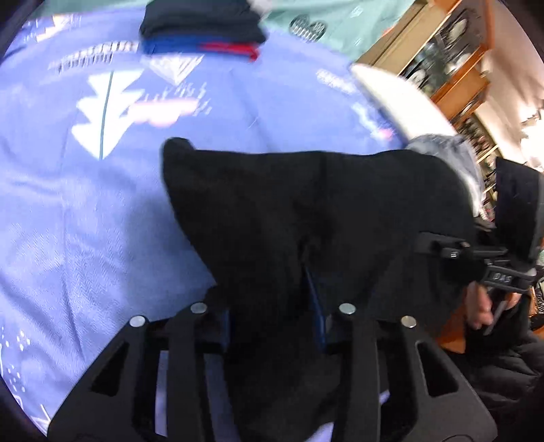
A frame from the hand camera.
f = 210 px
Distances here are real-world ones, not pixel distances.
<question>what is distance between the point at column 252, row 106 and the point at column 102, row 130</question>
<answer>~8.4in</answer>
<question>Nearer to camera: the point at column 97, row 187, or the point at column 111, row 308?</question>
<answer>The point at column 111, row 308</answer>
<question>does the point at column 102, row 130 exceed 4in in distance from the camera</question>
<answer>Yes</answer>
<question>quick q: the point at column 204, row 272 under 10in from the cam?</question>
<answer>Yes</answer>
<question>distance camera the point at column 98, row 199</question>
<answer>~5.5in</answer>
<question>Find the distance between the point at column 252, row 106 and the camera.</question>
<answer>~11.2in</answer>
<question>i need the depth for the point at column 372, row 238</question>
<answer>~4.9in</answer>
